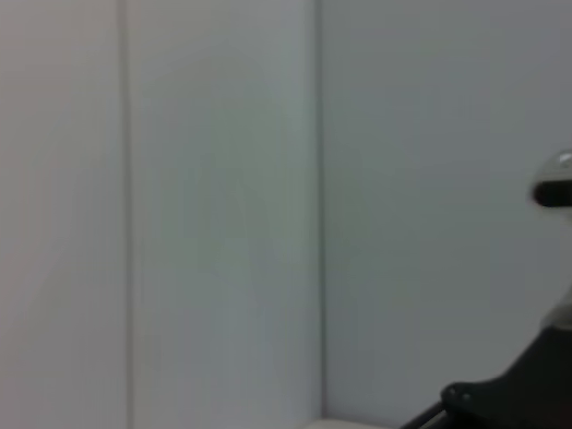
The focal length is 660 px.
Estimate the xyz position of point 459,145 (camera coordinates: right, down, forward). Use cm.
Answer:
(19.9, -7.9, 77.2)

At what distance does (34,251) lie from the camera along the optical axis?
1.475ft

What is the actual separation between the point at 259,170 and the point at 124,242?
0.226 m

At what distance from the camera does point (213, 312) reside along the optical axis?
0.639m

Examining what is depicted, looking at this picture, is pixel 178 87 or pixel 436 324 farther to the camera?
pixel 436 324

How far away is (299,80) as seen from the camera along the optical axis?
31.60 inches

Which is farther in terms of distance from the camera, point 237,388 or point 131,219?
point 237,388

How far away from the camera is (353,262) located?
2.751 ft

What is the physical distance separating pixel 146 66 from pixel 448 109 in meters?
0.376

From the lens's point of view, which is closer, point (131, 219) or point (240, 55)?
point (131, 219)

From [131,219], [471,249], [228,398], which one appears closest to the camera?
[131,219]

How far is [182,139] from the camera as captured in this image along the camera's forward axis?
0.596 metres

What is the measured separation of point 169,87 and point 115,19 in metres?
0.080

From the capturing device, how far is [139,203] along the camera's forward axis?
544 millimetres

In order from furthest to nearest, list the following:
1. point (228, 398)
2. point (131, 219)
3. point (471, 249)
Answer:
point (471, 249) > point (228, 398) > point (131, 219)

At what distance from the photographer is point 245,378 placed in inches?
27.17

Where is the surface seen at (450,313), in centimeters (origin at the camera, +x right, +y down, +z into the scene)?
(19.3, 11.7, 78.8)

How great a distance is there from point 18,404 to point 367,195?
19.61 inches

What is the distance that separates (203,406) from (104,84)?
311mm

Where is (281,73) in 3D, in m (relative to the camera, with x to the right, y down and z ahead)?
(-0.006, -0.161, 0.761)

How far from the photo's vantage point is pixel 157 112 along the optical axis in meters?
0.565

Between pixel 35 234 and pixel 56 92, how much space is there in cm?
10.1

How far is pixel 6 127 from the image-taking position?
43.0cm
